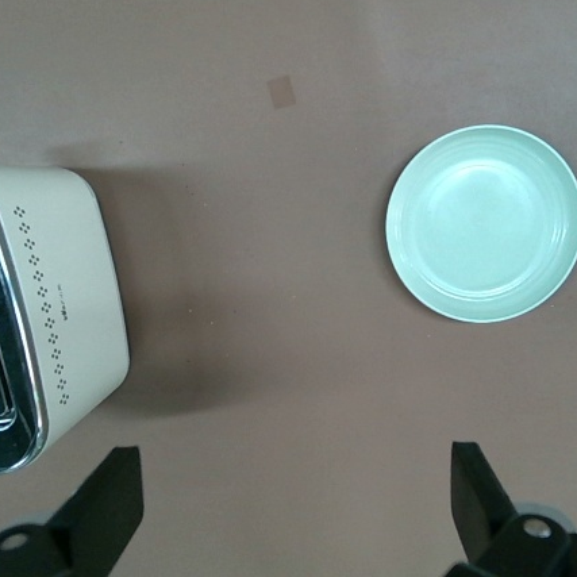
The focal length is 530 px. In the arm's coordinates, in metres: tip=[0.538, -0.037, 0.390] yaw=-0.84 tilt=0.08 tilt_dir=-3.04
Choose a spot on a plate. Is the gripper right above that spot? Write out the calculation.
Plate: pixel (485, 222)
Going straight down, the gripper lands at: (341, 259)
Gap right in the image ≈ 0.150 m
Gap up in the image ≈ 0.037 m
Image right, in the arm's axes = (cos(yaw), sin(yaw)) = (cos(-0.84), sin(-0.84)) = (0.667, -0.745)
Image up, in the arm's axes = (-sin(yaw), cos(yaw)) = (0.745, 0.667)
Move = gap right * image right + gap up * image up = 0.150 * (0.667, -0.745) + 0.037 * (0.745, 0.667) = (0.128, -0.087) m
New position = tip + move = (0.538, -0.037) + (0.128, -0.087) = (0.666, -0.124) m
Length of the move = sqrt(0.128^2 + (-0.087)^2) = 0.155 m
Lined up (within 0.02 m)? 0.155 >= 0.02, so no
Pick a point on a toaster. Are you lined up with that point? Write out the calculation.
Toaster: pixel (20, 231)
Going straight down, the gripper lands at: (341, 259)
Gap right in the image ≈ -0.247 m
Gap up in the image ≈ 0.050 m
Image right, in the arm's axes = (cos(yaw), sin(yaw)) = (cos(-0.84), sin(-0.84)) = (0.667, -0.745)
Image up, in the arm's axes = (-sin(yaw), cos(yaw)) = (0.745, 0.667)
Move = gap right * image right + gap up * image up = -0.247 * (0.667, -0.745) + 0.050 * (0.745, 0.667) = (-0.127, 0.217) m
New position = tip + move = (0.538, -0.037) + (-0.127, 0.217) = (0.411, 0.180) m
Length of the move = sqrt((-0.127)^2 + 0.217^2) = 0.251 m
Lined up (within 0.02 m)? 0.251 >= 0.02, so no
